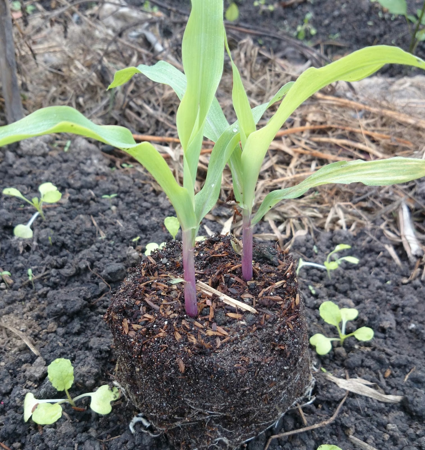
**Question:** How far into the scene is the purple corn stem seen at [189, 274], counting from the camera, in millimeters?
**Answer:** 248 mm

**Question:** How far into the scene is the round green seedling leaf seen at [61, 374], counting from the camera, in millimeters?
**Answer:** 265 mm

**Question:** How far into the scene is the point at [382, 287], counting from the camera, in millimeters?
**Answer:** 351 mm

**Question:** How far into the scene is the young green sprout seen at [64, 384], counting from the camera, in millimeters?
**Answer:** 266 mm

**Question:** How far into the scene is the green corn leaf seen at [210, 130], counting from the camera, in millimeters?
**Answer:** 262 mm

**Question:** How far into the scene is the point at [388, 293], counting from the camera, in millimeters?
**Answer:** 347 mm

